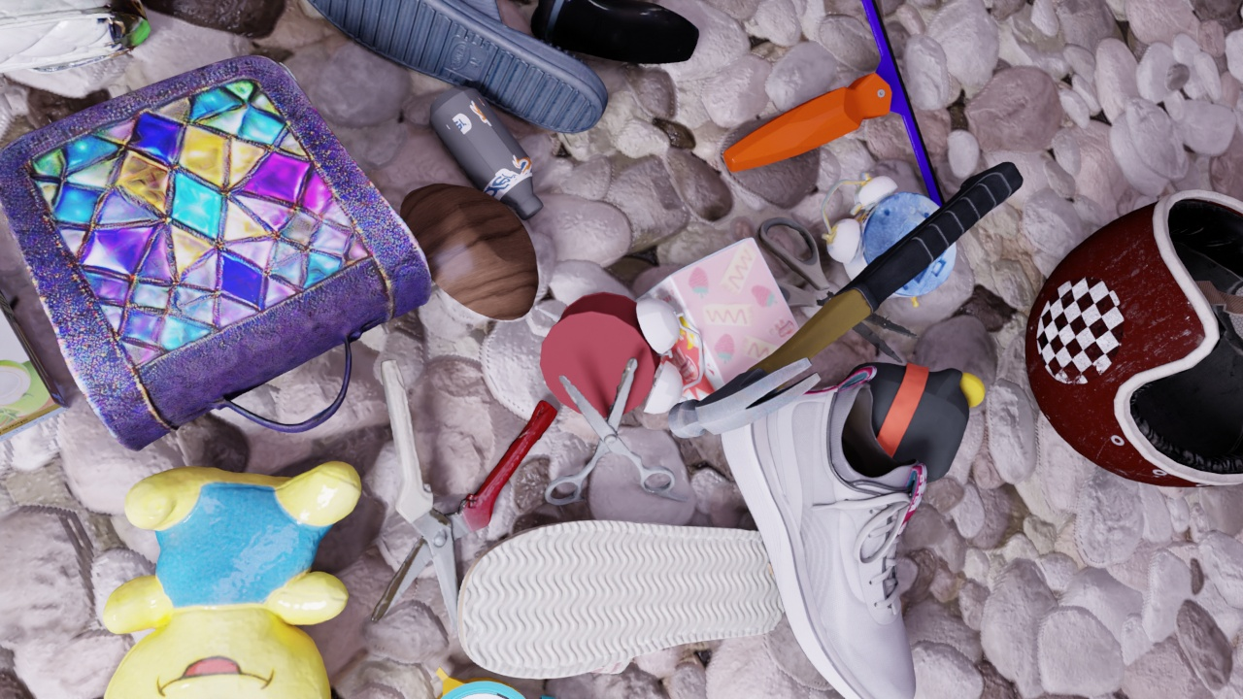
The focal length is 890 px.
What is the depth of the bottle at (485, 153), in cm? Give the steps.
Edge pixels: (441, 93), (535, 215)
True size parallel to the image plane ≈ 11.7 cm
Apparent size = √((535 - 441)² + (215 - 93)²) = 154 px
Depth = focal length · true size / apparent size = 890 · 11.7 / 154 = 67.6 cm
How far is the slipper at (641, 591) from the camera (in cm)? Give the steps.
Edge pixels: (458, 614), (772, 570)
True size parallel to the image plane ≈ 23.2 cm
Apparent size = √((772 - 458)² + (614 - 570)²) = 317 px
Depth = focal length · true size / apparent size = 890 · 23.2 / 317 = 65.1 cm
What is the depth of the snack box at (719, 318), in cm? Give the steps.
Edge pixels: (668, 358), (786, 300)
True size parallel to the image plane ≈ 10.1 cm
Apparent size = √((786 - 668)² + (358 - 300)²) = 131 px
Depth = focal length · true size / apparent size = 890 · 10.1 / 131 = 68.6 cm
